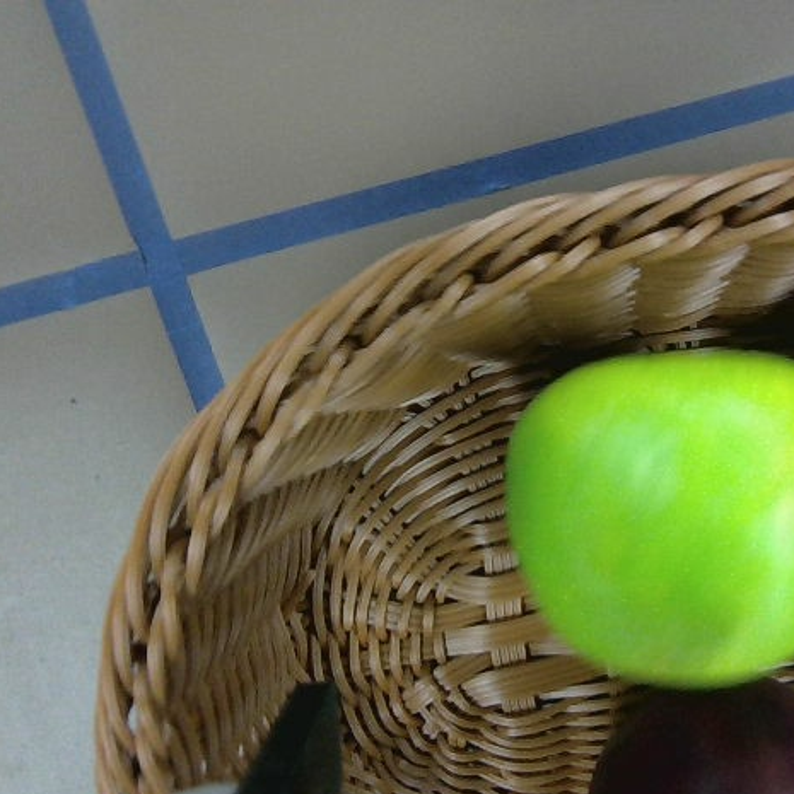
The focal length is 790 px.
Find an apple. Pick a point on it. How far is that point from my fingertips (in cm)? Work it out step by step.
Where the fingertips would meet: pixel (574, 695), depth ≈ 16.0 cm
Apple: pixel (688, 494), depth ≈ 17.2 cm
Forward = object depth - fingertip depth = 17.2 - 16.0 = 1.2 cm
Right of the fingertips ≈ 2.6 cm
Down from the fingertips ≈ -3.9 cm
Total distance = sqrt(forward^2 + right^2 + down^2) = sqrt(1.2^2 + 2.6^2 + (-3.9)^2) = 4.8 cm
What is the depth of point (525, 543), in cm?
19.3
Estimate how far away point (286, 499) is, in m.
0.193
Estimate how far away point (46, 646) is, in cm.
22.8
